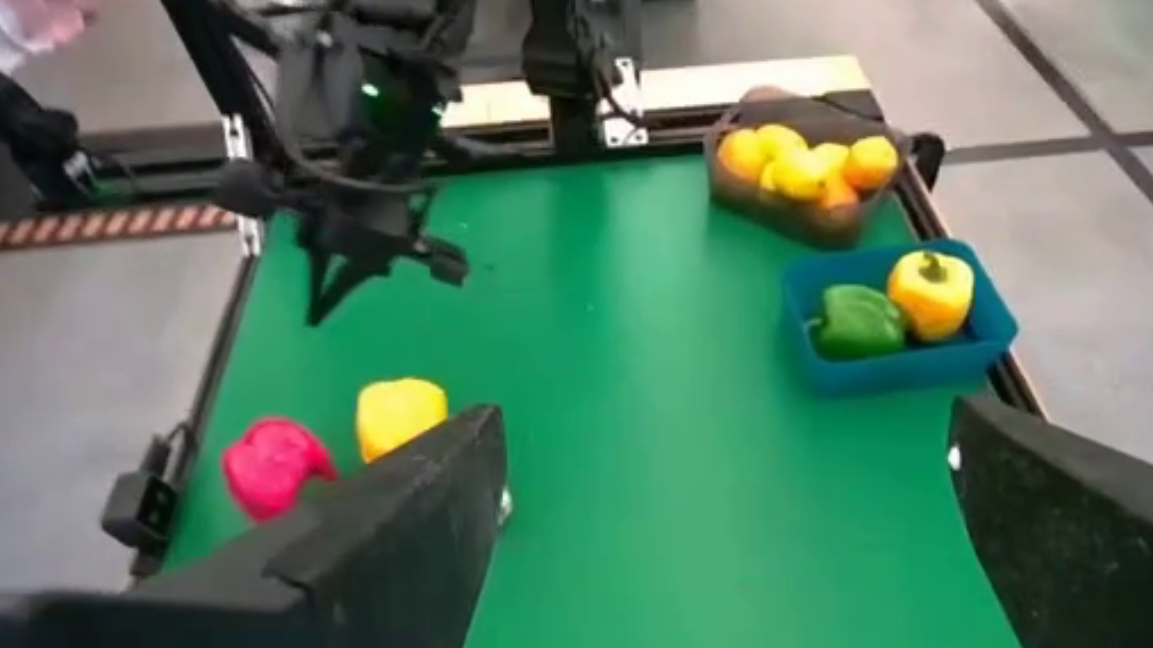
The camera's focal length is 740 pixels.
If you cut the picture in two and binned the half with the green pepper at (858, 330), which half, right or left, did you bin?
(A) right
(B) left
A
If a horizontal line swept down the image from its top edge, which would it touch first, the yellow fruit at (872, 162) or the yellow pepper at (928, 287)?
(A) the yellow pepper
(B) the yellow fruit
B
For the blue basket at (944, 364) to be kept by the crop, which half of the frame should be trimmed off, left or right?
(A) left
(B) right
A
